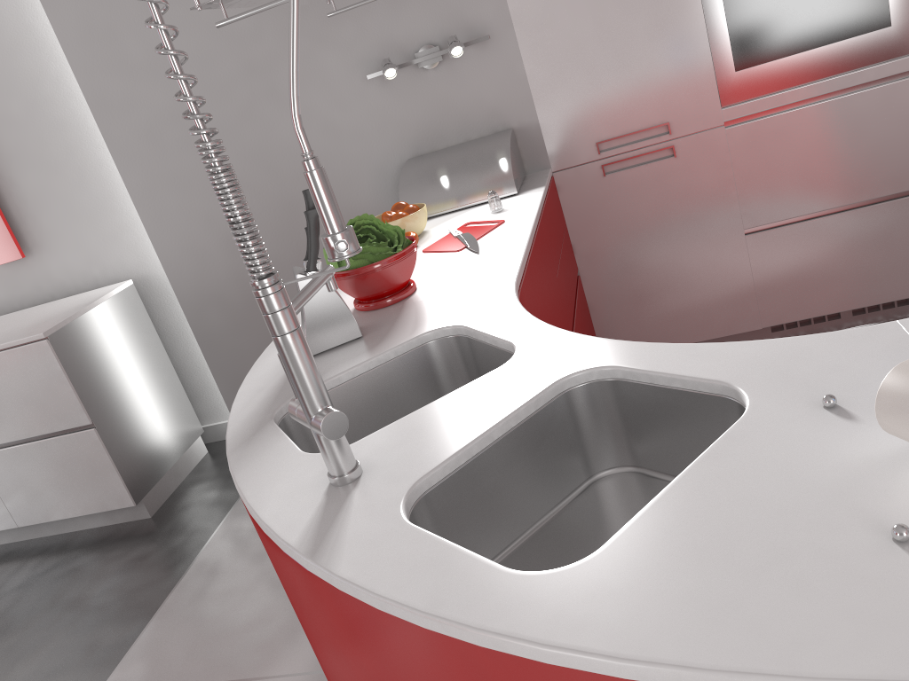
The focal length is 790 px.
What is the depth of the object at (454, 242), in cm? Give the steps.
Edge pixels: (423, 251), (504, 221)
Physical span ≈ 24.8 cm
Span in the image = √((504 - 423)² + (251 - 221)²) = 86 px
Depth = focal length · physical span / span in the image = 790 · 24.8 / 86 = 227.8 cm
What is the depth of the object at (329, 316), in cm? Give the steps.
Edge pixels: (322, 286), (345, 343)
Physical span ≈ 13.2 cm
Span in the image = √((345 - 322)² + (343 - 286)²) = 61 px
Depth = focal length · physical span / span in the image = 790 · 13.2 / 61 = 171.0 cm
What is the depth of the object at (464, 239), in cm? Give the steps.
Edge pixels: (450, 228), (478, 253)
Physical span ≈ 10.5 cm
Span in the image = √((478 - 450)² + (253 - 228)²) = 38 px
Depth = focal length · physical span / span in the image = 790 · 10.5 / 38 = 218.3 cm
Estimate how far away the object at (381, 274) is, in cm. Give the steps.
Edge pixels: (337, 285), (418, 237)
Physical span ≈ 22.7 cm
Span in the image = √((418 - 337)² + (285 - 237)²) = 94 px
Depth = focal length · physical span / span in the image = 790 · 22.7 / 94 = 190.8 cm
